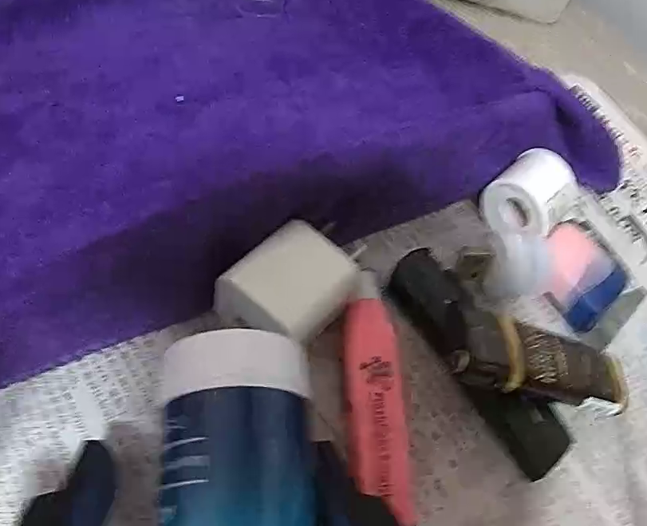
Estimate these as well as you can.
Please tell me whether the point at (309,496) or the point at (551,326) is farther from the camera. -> The point at (551,326).
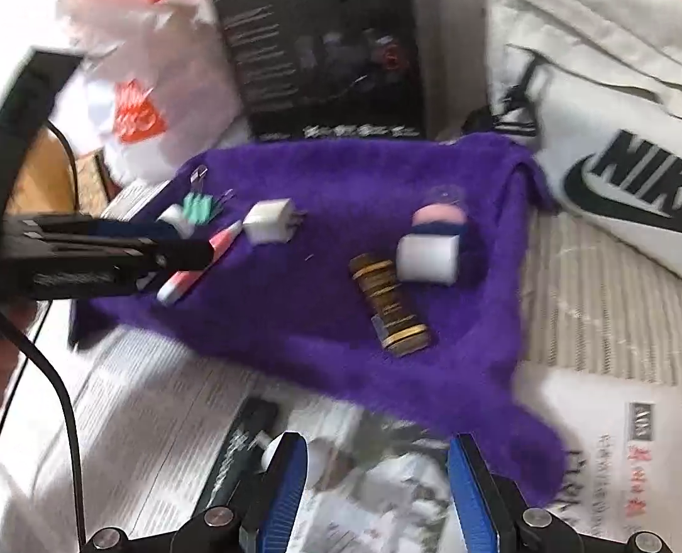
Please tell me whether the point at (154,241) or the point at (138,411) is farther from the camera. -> The point at (138,411).
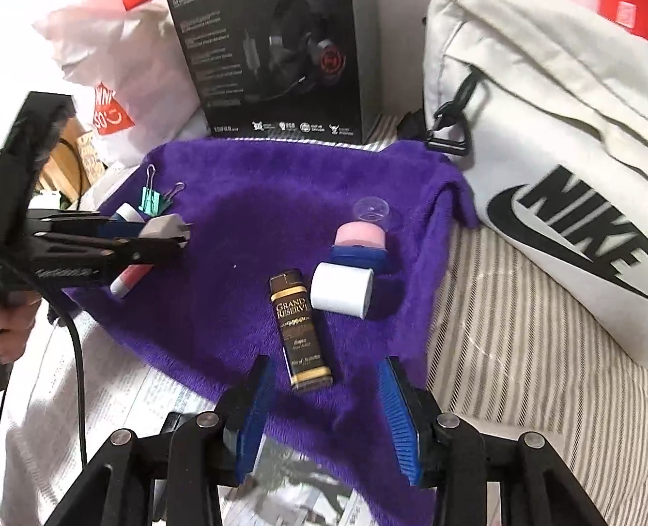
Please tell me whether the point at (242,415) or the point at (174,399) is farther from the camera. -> The point at (174,399).
